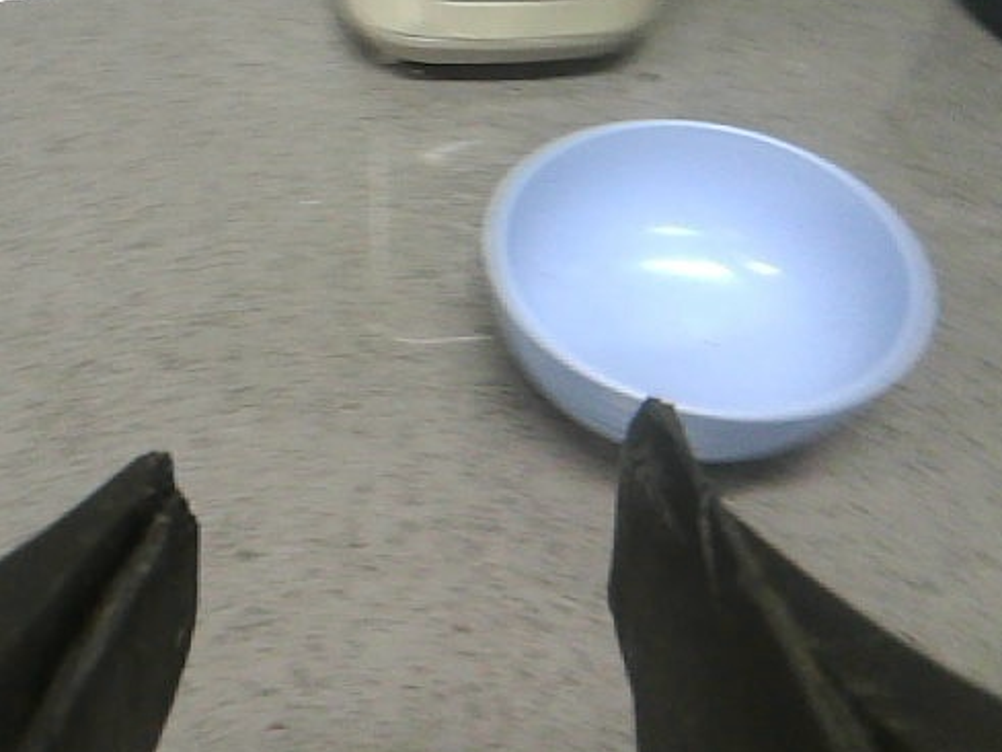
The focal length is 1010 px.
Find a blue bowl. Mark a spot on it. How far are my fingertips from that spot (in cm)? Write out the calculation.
Where the fingertips would meet: pixel (422, 597), depth ≈ 11.6 cm
Blue bowl: pixel (705, 268), depth ≈ 36.7 cm
Forward = object depth − fingertip depth = 36.7 − 11.6 = 25.1 cm
Right of the fingertips ≈ 10.2 cm
Down from the fingertips ≈ -4.8 cm
Distance = √(forward² + right² + down²) = √(25.1² + 10.2² + (-4.8)²) = 27.5 cm
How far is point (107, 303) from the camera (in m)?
0.365
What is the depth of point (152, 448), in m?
0.323
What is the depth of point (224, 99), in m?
0.452
